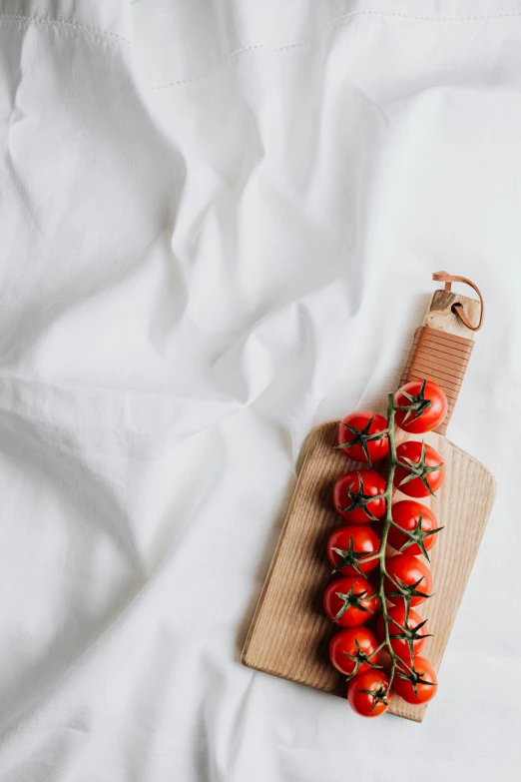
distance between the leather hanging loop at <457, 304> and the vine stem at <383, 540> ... 167 millimeters
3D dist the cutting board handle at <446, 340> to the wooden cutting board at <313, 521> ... 149 millimeters
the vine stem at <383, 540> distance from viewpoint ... 699 millimeters
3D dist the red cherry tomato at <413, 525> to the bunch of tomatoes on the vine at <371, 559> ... 34 millimeters
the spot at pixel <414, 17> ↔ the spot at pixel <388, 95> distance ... 56 millimeters
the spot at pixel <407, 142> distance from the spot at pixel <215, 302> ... 168 millimeters
